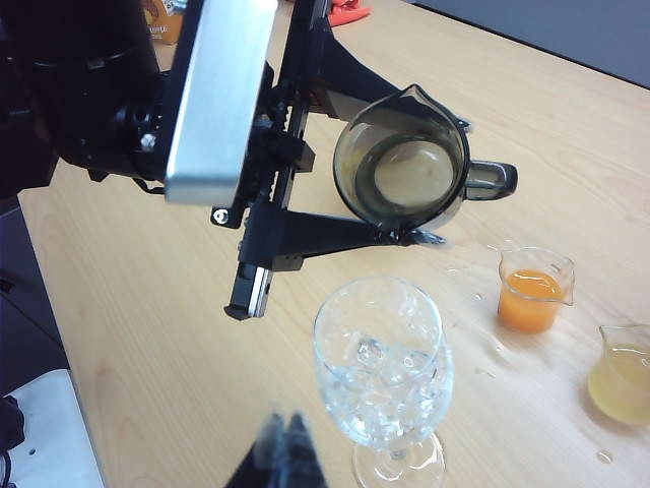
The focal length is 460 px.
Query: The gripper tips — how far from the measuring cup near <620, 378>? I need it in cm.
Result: 35.6 centimetres
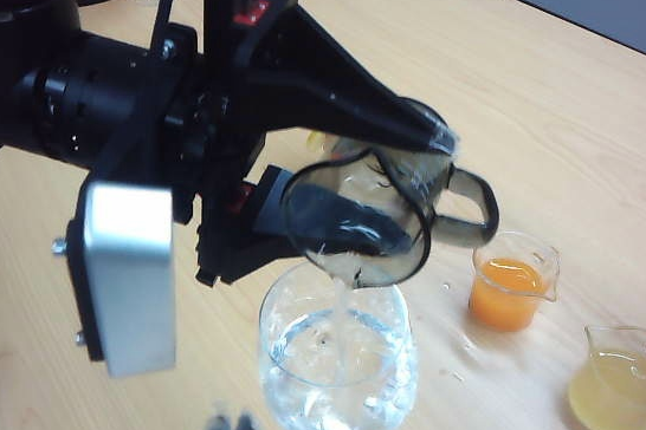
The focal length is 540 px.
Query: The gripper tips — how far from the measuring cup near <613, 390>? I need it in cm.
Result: 34.0 centimetres
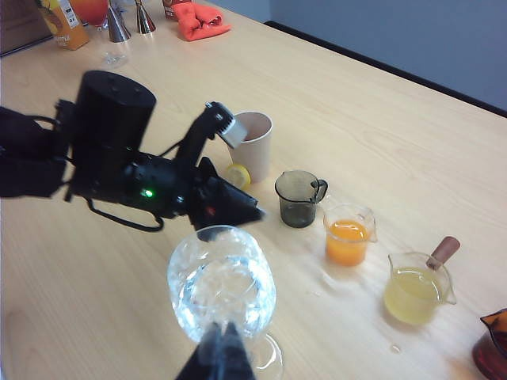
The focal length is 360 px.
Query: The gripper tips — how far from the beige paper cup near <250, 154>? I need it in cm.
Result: 42.7 centimetres
